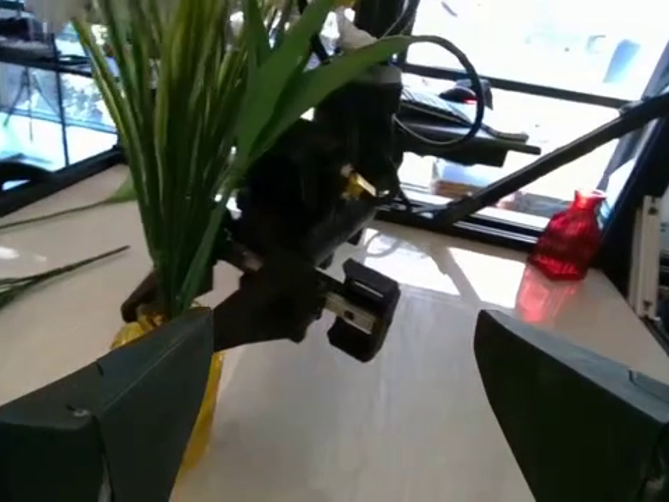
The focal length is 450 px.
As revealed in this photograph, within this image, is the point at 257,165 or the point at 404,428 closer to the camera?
the point at 257,165

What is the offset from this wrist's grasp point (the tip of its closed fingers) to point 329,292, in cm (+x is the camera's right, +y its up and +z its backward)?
(-0.4, -0.3, -14.6)

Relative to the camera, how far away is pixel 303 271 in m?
0.241

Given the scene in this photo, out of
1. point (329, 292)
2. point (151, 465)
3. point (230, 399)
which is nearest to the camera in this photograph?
point (151, 465)

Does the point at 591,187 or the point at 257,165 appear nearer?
the point at 257,165

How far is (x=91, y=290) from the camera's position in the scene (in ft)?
1.330

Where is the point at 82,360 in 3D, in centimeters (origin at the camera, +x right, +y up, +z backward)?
(-19.1, -8.3, -32.5)

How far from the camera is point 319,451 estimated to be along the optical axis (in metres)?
0.298

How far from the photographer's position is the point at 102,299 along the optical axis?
15.66 inches

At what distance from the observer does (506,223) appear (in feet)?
2.316

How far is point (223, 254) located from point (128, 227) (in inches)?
12.25

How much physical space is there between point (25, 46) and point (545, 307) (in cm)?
258.6

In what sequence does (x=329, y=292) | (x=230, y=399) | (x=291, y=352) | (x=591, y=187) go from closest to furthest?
(x=329, y=292)
(x=230, y=399)
(x=291, y=352)
(x=591, y=187)

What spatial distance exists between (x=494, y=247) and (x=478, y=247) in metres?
0.027

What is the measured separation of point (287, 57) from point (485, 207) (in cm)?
56.7

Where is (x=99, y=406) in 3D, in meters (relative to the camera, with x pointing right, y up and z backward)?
(-0.032, -0.021, -0.059)

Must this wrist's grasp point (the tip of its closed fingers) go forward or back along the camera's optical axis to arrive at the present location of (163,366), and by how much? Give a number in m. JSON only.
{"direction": "back", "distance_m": 0.034}

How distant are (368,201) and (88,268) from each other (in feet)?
0.977

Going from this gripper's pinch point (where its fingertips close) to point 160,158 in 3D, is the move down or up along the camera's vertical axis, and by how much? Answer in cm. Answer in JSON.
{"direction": "up", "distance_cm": 6.2}

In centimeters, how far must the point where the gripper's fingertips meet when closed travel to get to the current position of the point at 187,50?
14.6

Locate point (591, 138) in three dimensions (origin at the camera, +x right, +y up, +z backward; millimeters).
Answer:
(324, 142, -600)

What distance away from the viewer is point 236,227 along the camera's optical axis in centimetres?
27.8

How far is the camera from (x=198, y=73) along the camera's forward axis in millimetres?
195

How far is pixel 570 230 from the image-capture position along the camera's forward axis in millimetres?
618

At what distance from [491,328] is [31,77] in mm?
3446

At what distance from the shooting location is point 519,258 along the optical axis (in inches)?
26.24
